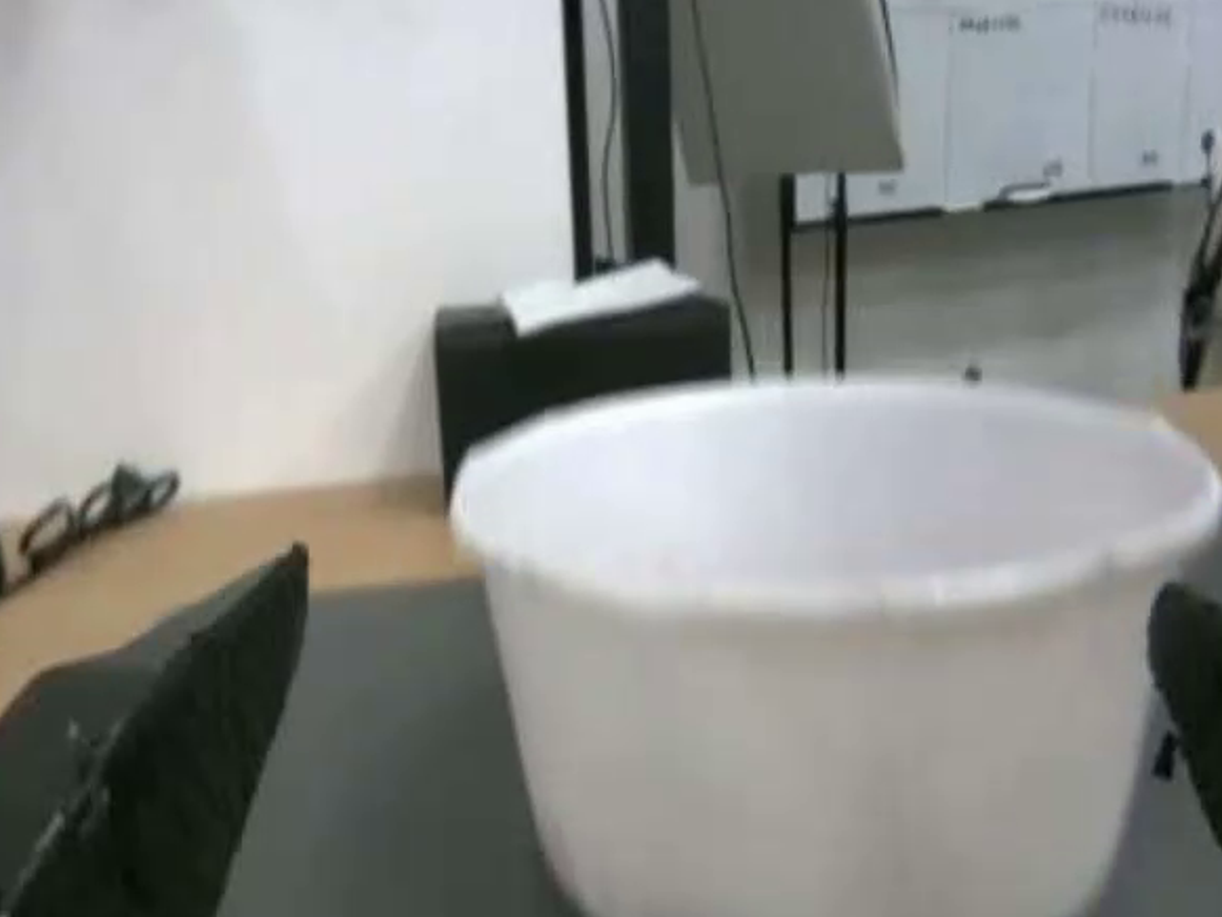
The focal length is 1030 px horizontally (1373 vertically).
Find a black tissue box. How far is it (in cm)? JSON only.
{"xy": [501, 375], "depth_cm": 68.7}
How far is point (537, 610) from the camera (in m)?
0.26
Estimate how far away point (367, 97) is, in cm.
75.8
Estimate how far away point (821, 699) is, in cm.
24.6
